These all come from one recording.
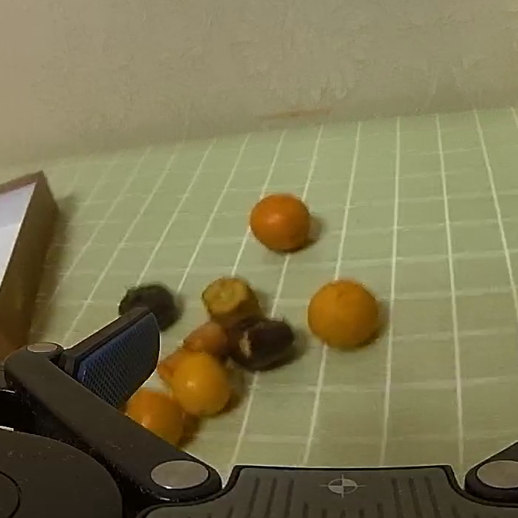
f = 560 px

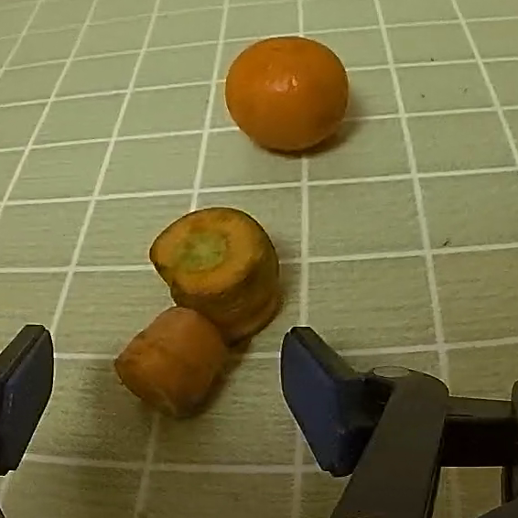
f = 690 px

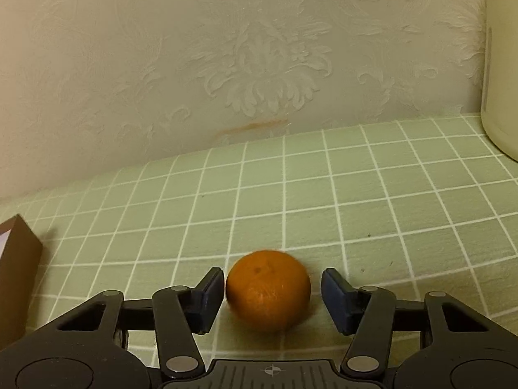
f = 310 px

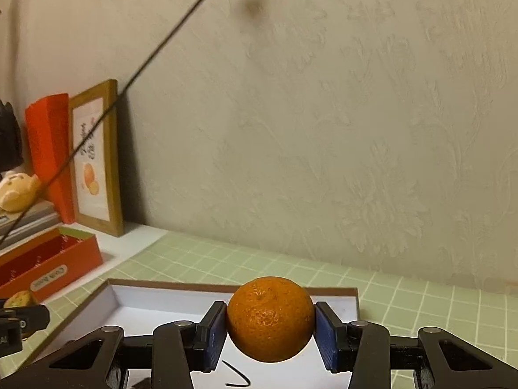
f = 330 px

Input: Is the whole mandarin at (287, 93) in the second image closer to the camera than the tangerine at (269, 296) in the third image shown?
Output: nope
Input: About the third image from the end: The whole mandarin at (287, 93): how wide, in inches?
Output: about 1.7 inches
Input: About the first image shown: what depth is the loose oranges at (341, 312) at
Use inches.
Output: about 11.6 inches
